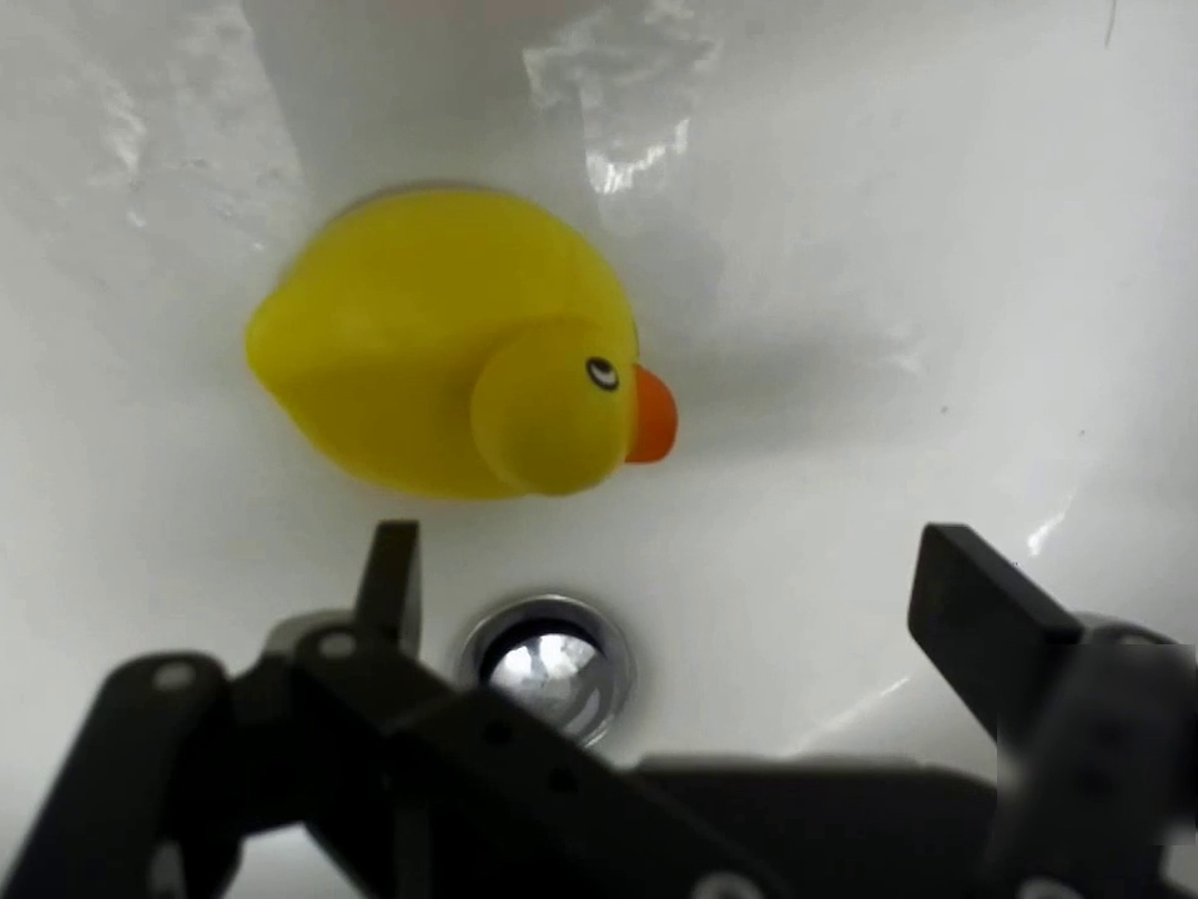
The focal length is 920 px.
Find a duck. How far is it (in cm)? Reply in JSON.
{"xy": [443, 341], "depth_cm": 17.4}
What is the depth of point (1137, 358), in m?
0.226
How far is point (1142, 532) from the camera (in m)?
0.242
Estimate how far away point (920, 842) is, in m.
0.085
